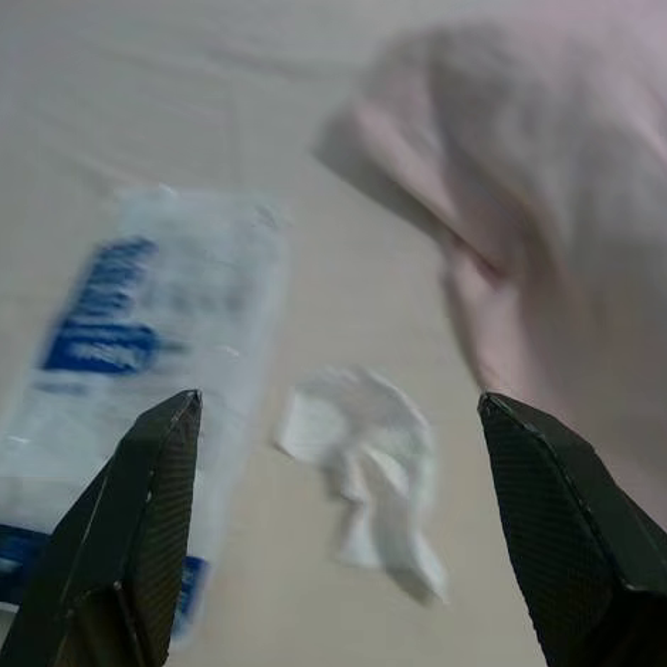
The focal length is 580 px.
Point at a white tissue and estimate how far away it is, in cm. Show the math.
Location: (349, 425)
Endpoints: (319, 372), (443, 600)
Apparent size = sqrt((443 - 319)^2 + (600 - 372)^2) = 260 px
True size ≈ 15.3 cm
Depth = focal length * true size / apparent size = 580 * 15.3 / 260 = 34.1 cm
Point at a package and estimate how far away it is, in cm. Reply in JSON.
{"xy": [173, 304], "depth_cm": 42.4}
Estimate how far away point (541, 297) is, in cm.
36.6
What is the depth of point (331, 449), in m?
0.360
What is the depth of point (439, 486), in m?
0.346
